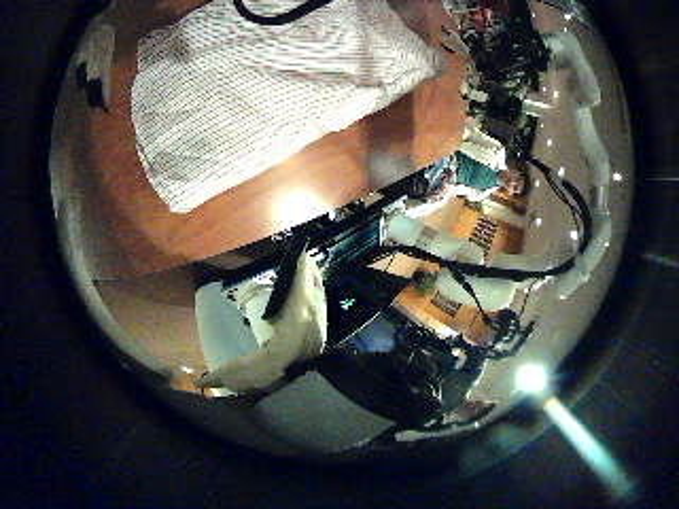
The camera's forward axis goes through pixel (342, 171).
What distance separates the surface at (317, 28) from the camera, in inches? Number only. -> 6.0
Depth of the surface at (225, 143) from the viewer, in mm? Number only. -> 135
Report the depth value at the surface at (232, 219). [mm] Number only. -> 179
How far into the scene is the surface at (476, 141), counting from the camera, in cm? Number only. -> 98.9
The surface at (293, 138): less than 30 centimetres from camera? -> yes
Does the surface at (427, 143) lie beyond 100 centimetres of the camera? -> no
